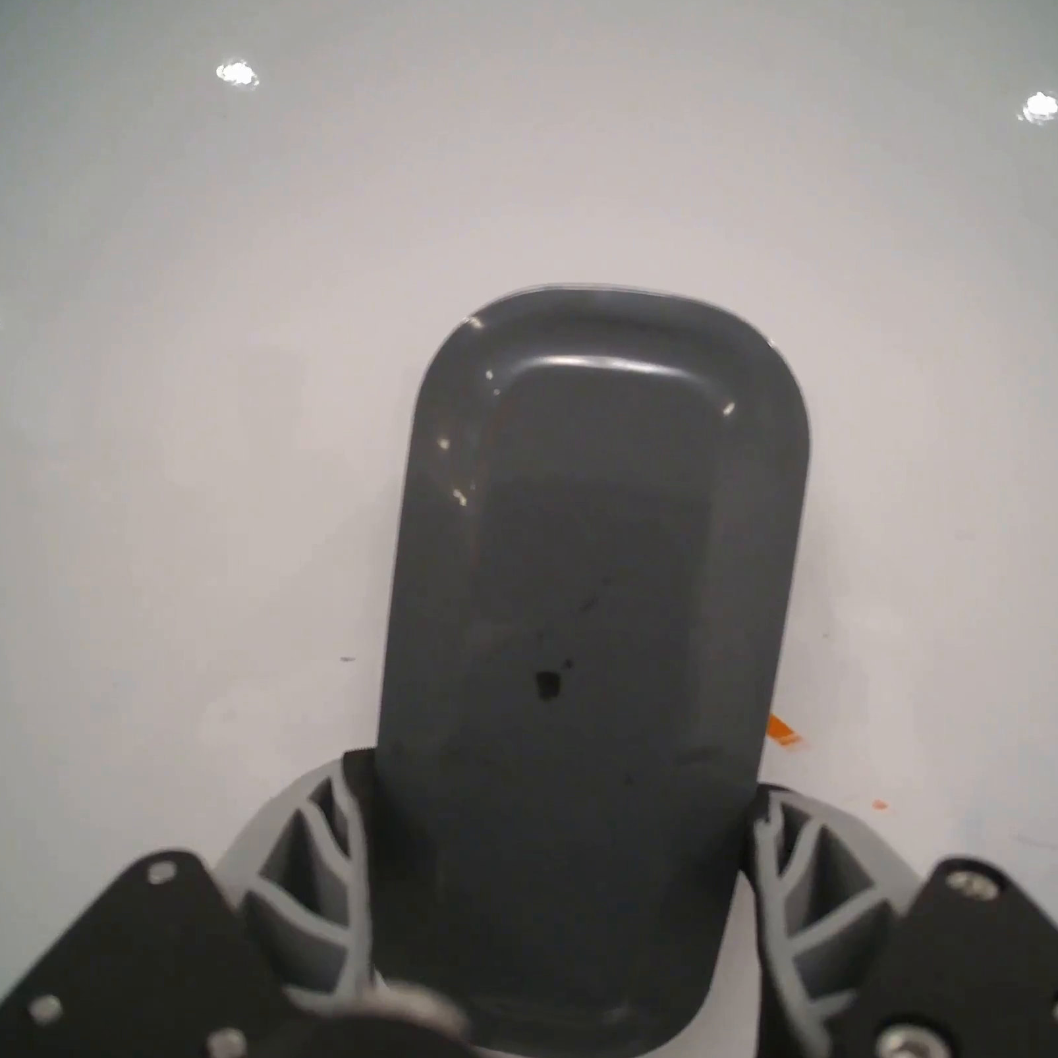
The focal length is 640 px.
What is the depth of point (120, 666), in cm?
12.0
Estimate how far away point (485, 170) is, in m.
0.10
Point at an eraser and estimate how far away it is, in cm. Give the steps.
Pixel: (589, 638)
Edges: (385, 645), (771, 701)
Size in the image = √((771 − 385)² + (701 − 645)²) = 390 px
Real size ≈ 6.0 cm
Distance from the camera = focal length × real size / size in the image = 640 × 6.0 / 390 = 9.8 cm
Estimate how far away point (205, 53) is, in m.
0.10
